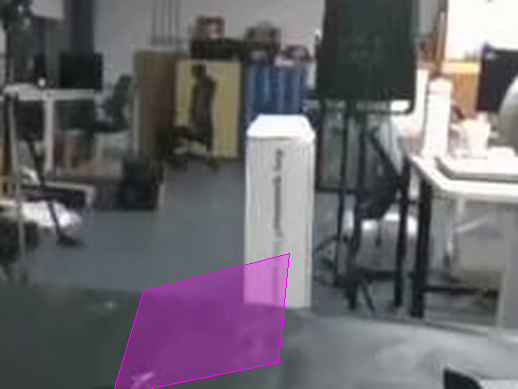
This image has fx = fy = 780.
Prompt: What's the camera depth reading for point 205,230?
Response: The estimated depth of point 205,230 from the camera is 4.739m.

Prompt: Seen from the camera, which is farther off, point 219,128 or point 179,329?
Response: Of the two, point 219,128 and point 179,329, the farther is point 219,128.

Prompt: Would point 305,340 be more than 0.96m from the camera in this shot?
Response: Nope.

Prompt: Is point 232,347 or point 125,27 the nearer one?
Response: Between point 232,347 and point 125,27, the one that comes first in depth is point 232,347.

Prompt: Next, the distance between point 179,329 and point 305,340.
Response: The distance of point 179,329 from point 305,340 is about 0.098m.

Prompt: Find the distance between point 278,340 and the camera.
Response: Judging by eye, point 278,340 is 0.578m from the camera.

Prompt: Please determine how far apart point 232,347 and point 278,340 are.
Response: The real-world distance between point 232,347 and point 278,340 is approximately 0.038m.

